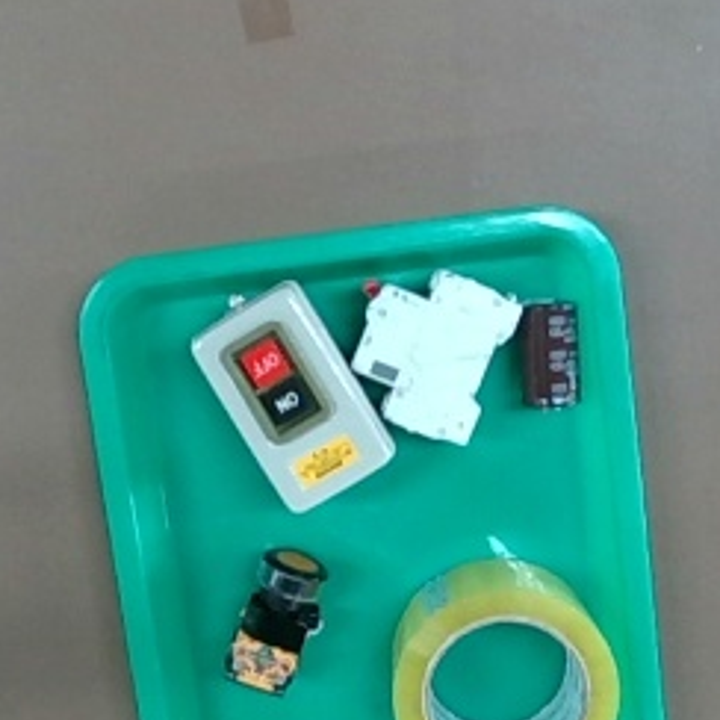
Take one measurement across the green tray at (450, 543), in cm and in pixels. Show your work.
True size: about 26.2 cm
Opposite edges: (120, 586), (644, 518)
Apparent size = sqrt((644 - 120)^2 + (586 - 518)^2) = 528 px
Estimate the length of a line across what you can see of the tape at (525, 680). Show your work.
True size: about 10.8 cm
Opposite edges: (393, 680), (618, 680)
Apparent size = 618 - 393 = 225 px
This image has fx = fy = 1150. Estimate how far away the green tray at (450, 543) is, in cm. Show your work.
Distance from the camera = focal length * true size / apparent size = 1150 * 26.2 / 528 = 57.1 cm
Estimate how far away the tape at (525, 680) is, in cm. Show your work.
Distance from the camera = focal length * true size / apparent size = 1150 * 10.8 / 225 = 55.2 cm
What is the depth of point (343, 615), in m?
0.593
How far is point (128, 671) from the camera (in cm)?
59.6
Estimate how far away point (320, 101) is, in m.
0.562
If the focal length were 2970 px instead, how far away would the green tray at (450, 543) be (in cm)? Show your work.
Distance from the camera = focal length * true size / apparent size = 2970 * 26.2 / 528 = 147.4 cm
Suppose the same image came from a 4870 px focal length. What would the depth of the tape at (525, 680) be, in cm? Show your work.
Distance from the camera = focal length * true size / apparent size = 4870 * 10.8 / 225 = 233.8 cm
